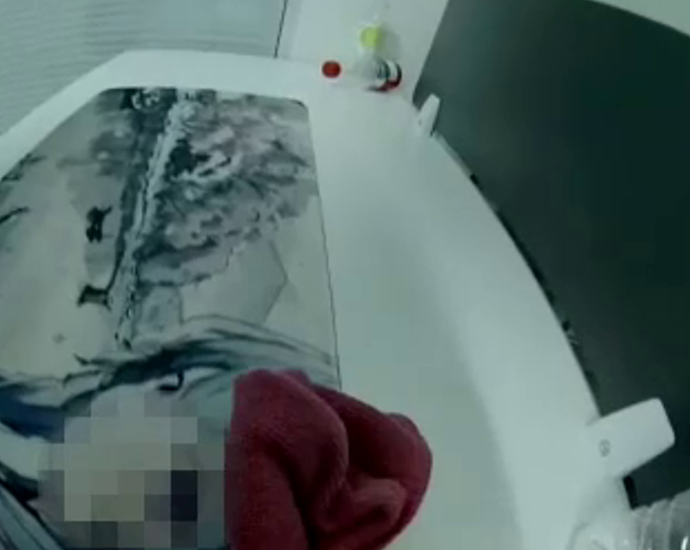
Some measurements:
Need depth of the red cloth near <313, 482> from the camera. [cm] 7.9 cm.
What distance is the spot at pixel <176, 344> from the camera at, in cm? 16.1 cm.
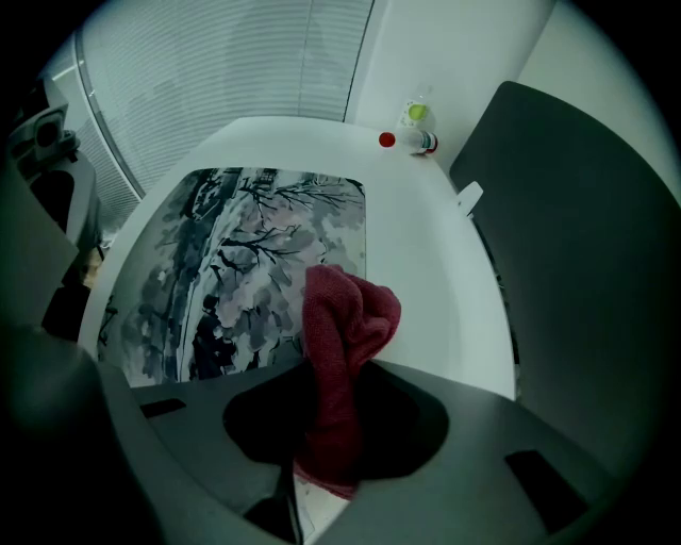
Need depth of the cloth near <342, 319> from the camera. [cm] 9.3 cm.
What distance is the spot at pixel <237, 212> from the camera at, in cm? 16.3 cm.
